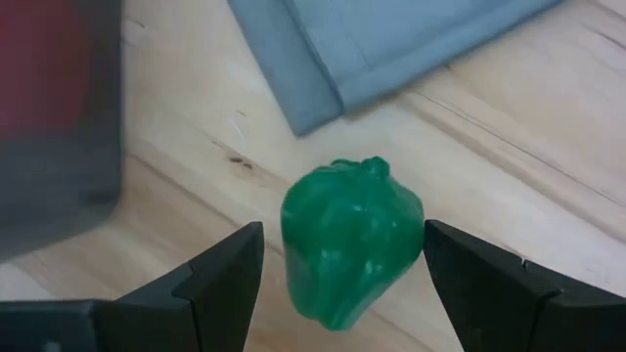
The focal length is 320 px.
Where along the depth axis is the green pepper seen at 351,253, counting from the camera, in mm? The green pepper seen at 351,253 sits about 90 mm away.
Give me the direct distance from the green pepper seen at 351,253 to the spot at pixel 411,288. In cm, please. The distance is about 5.8 cm.
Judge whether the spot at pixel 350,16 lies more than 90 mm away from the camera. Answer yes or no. Yes
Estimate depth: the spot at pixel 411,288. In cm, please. About 13.3 cm.
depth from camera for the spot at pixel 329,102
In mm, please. The spot at pixel 329,102 sits about 129 mm away.
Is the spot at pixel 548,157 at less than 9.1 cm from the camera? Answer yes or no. No
